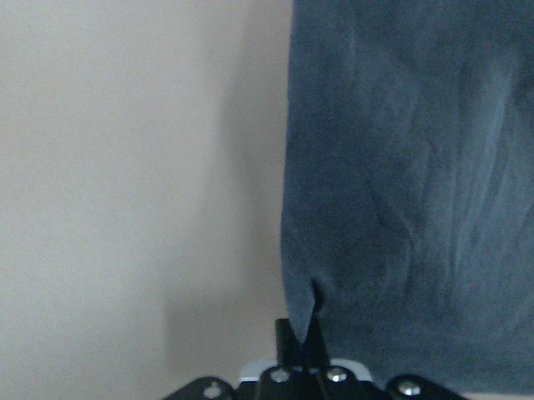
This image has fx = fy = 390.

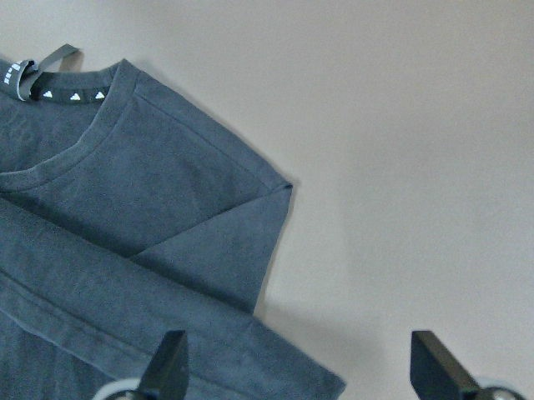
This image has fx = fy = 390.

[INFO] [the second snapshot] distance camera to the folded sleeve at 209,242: 271 millimeters
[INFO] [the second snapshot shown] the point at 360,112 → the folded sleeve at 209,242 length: 142 millimeters
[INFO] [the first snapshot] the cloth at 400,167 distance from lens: 176 millimeters
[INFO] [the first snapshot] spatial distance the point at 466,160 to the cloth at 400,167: 33 millimeters
